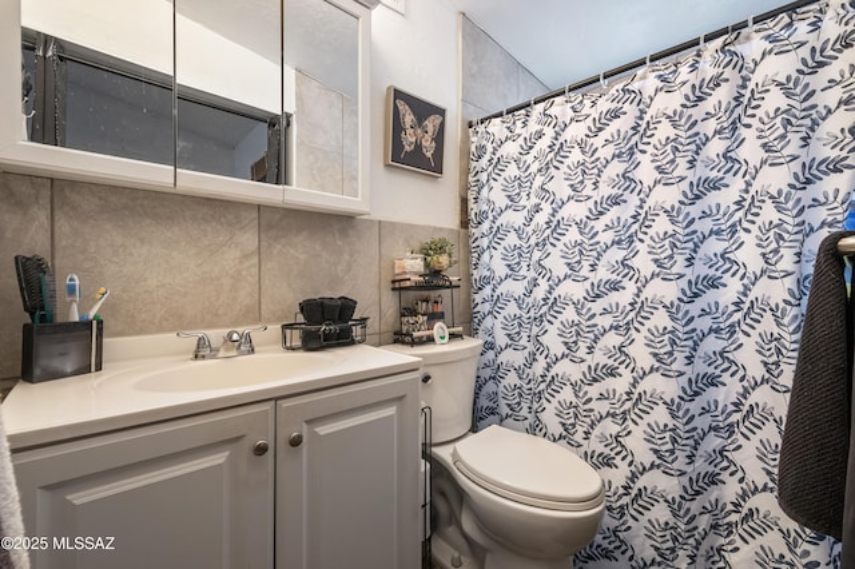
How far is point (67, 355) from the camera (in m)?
0.80
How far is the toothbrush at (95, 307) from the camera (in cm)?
87.7
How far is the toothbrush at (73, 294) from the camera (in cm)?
84.2
